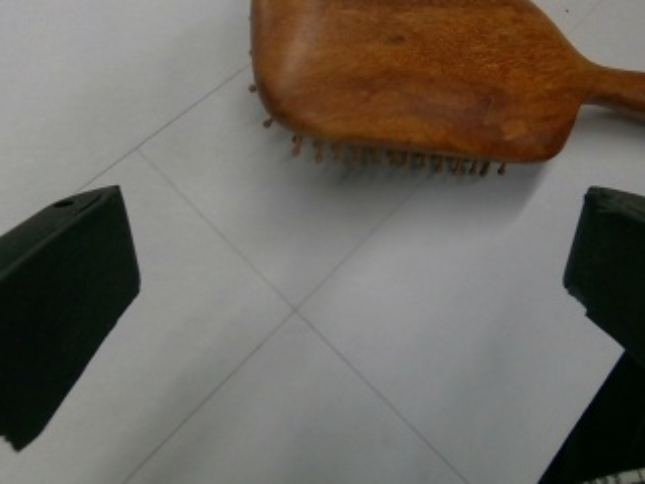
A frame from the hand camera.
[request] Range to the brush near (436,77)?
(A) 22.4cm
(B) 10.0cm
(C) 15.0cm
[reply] C
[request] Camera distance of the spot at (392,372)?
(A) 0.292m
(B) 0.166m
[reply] B
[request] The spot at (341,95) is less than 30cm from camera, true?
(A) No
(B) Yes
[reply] B
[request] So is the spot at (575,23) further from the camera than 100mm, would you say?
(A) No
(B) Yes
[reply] B
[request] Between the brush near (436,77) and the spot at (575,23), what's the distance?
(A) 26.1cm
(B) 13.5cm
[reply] B
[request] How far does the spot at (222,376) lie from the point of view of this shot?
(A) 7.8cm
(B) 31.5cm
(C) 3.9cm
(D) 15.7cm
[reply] D
